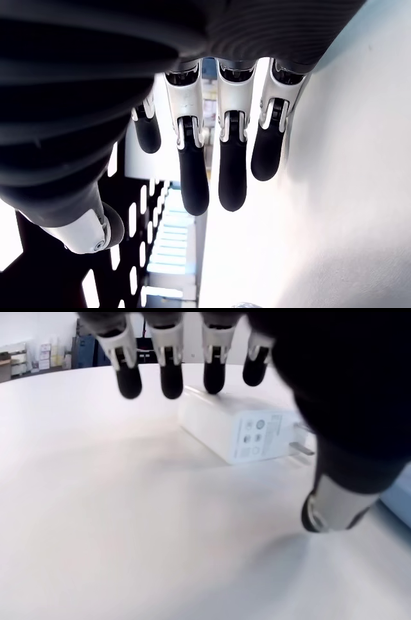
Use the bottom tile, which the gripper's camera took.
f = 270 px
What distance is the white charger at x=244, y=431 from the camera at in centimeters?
12.8 centimeters
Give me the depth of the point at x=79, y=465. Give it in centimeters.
12.1 centimeters
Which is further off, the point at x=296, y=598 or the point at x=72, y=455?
The point at x=72, y=455
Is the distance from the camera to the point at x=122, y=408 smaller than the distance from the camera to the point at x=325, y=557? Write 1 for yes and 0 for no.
0
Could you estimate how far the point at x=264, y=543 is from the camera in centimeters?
8.7 centimeters
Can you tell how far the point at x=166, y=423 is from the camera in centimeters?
18.1 centimeters
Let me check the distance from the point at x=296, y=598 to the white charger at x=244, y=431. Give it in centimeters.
8.3 centimeters
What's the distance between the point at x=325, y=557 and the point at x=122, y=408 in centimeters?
18.6 centimeters
